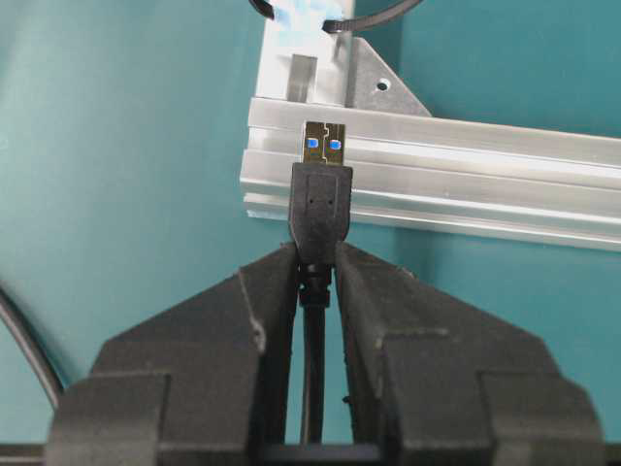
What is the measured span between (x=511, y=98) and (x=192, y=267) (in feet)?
0.45

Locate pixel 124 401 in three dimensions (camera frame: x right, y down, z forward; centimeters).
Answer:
(-2.0, 1.7, 6.9)

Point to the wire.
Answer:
(320, 210)

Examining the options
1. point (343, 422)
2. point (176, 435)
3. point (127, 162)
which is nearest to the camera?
point (176, 435)

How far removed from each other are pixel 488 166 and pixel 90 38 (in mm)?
156

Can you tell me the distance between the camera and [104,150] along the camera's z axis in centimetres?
22.9

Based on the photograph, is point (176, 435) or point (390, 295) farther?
point (390, 295)

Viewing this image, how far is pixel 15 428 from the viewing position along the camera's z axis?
199 millimetres

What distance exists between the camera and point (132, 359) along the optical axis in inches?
3.00

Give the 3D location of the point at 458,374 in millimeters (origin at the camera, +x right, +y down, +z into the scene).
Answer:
(18, 16, 75)

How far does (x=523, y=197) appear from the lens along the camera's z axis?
0.20 metres

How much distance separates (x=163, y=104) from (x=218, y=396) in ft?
0.60

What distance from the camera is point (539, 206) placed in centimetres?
19.8

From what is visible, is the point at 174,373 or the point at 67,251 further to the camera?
the point at 67,251

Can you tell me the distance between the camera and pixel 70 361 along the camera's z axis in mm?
206

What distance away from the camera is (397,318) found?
3.55 inches

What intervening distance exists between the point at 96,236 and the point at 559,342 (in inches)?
6.40

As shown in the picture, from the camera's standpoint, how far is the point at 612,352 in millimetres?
213
